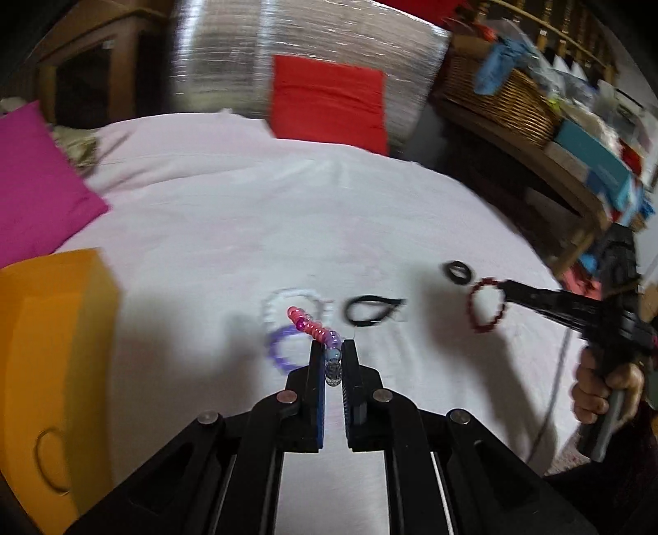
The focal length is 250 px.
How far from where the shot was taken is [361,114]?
69.6 centimetres

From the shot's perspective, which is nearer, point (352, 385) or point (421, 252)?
point (352, 385)

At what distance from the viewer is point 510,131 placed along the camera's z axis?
20.31 inches

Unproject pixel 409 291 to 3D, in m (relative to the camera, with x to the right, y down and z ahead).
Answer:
(0.097, 0.011, 0.292)

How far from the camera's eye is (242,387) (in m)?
0.182

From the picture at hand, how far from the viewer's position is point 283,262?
282mm

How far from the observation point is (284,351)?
21.3 cm

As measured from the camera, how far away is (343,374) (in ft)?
0.316

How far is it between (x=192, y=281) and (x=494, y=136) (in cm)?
90.7

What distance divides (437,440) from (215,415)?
69 millimetres

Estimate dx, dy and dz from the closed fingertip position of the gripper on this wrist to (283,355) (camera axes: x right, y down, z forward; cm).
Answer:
(-3.8, 2.8, 7.9)

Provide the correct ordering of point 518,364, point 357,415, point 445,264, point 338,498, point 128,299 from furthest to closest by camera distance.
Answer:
point 445,264 → point 518,364 → point 128,299 → point 338,498 → point 357,415

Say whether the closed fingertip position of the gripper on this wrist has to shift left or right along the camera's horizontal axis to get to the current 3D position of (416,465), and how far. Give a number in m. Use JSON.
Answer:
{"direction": "right", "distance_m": 0.020}

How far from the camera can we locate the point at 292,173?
446 mm

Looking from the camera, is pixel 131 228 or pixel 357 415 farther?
pixel 131 228

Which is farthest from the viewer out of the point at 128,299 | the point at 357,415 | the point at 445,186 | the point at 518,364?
the point at 445,186

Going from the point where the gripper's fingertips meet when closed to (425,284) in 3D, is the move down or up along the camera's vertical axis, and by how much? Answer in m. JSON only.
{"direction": "up", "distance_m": 0.032}

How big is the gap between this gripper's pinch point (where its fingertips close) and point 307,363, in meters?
0.090

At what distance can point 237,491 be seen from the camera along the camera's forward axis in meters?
0.039

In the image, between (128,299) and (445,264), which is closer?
(128,299)

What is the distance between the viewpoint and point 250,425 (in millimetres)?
62

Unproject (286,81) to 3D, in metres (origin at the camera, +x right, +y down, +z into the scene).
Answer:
(-0.138, -0.657, 0.622)

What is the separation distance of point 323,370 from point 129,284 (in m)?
0.240

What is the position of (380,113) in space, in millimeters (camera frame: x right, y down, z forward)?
(182, -597, 733)

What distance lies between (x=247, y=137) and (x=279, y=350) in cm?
46.3

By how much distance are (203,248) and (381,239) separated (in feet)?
0.773

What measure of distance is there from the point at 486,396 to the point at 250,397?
9.29 inches
